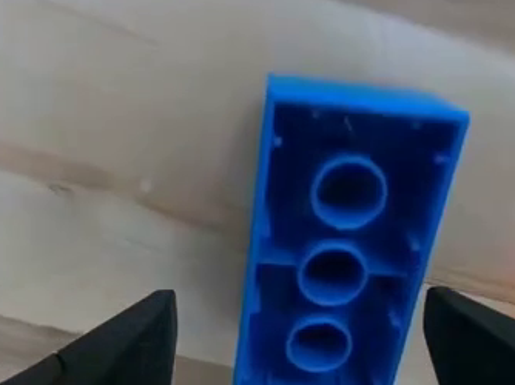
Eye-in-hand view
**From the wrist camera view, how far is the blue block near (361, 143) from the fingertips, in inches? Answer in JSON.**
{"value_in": 1.5}

